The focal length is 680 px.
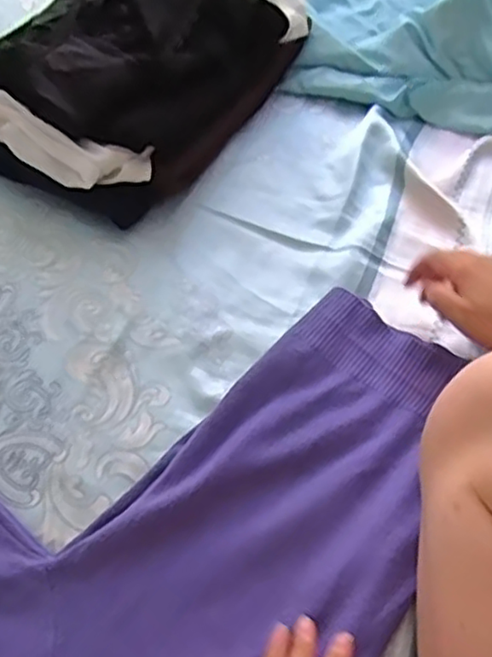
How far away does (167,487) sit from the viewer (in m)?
0.49

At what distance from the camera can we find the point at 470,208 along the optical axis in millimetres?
698

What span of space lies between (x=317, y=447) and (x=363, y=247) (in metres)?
0.23

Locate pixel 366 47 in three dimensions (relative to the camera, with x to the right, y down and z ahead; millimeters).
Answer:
(133, -307, 788)

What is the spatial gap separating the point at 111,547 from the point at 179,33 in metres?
0.50

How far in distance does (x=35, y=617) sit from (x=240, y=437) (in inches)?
7.51

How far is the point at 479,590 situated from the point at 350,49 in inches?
24.60

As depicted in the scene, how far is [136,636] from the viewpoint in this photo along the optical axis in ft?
1.44

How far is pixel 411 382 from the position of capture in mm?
563

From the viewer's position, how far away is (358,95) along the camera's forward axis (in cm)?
77.9

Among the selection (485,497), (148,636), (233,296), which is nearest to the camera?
(485,497)

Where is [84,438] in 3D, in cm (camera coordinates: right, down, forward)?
(-12.8, 8.7, 53.7)

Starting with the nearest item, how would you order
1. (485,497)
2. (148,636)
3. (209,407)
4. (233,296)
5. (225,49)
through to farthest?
(485,497) → (148,636) → (209,407) → (233,296) → (225,49)

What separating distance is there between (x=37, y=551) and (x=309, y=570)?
7.65 inches

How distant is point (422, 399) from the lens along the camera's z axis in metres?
0.55

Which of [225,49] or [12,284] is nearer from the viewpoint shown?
[12,284]

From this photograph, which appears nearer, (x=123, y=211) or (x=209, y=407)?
(x=209, y=407)

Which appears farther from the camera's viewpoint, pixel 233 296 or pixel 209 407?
pixel 233 296

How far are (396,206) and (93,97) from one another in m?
0.30

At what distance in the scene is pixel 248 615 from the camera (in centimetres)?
45.2

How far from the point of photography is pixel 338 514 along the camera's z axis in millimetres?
489

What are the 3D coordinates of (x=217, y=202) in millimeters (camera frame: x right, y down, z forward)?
(-28, -124, 701)

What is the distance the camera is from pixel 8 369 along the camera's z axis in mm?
573
